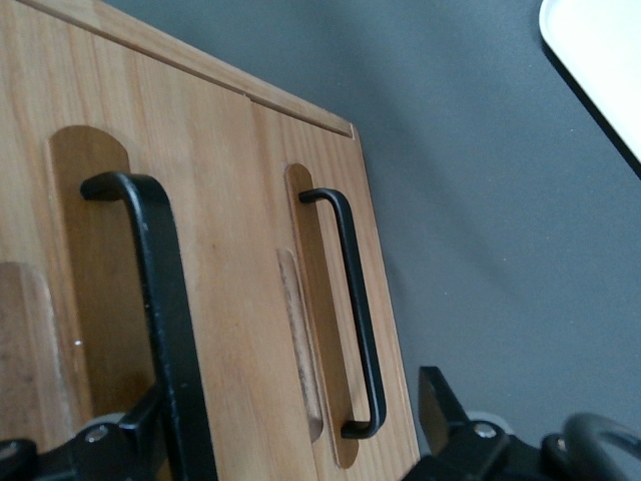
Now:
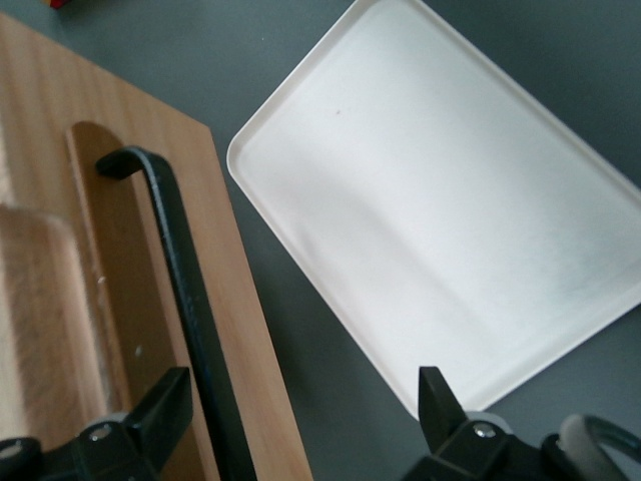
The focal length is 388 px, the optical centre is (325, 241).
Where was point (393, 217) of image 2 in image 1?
out of view
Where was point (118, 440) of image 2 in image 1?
on the gripper
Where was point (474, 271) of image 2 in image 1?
out of view
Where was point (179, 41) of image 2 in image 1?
out of view
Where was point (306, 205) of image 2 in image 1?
out of view
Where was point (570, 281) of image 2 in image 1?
out of view
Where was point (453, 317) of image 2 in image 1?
out of view
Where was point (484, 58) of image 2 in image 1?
out of view
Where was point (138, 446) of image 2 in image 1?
on the gripper
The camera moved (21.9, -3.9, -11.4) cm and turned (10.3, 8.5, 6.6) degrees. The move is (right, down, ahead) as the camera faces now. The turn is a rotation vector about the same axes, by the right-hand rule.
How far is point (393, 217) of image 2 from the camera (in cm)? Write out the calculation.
In image 1: out of view, so can't triangulate
Estimated depth ~ 38.6 cm
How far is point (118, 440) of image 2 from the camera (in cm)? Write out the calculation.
In image 1: it moves with the camera, so can't triangulate
Estimated depth ~ 9.3 cm
